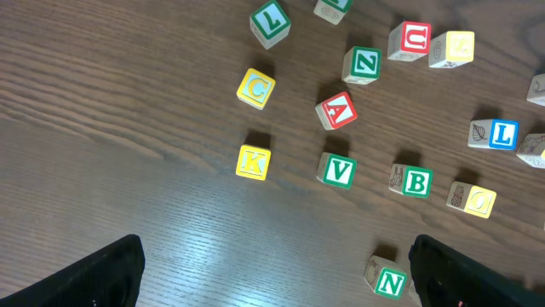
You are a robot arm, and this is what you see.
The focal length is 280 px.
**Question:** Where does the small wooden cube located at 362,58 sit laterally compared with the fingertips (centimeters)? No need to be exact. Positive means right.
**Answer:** 9

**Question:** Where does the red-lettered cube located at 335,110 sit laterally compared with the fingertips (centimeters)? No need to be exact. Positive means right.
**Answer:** 6

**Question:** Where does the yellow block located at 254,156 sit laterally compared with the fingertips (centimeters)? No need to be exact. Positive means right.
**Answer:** -2

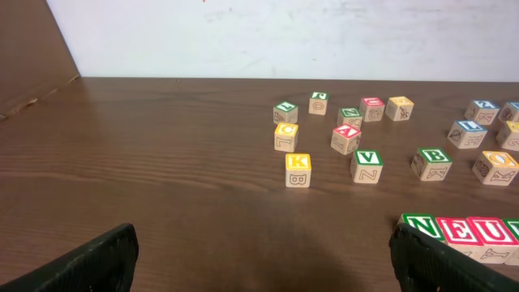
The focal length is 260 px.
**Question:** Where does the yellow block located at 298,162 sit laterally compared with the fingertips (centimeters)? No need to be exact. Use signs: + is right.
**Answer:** 4

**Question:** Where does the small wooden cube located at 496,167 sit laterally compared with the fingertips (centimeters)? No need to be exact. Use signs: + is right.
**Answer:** 28

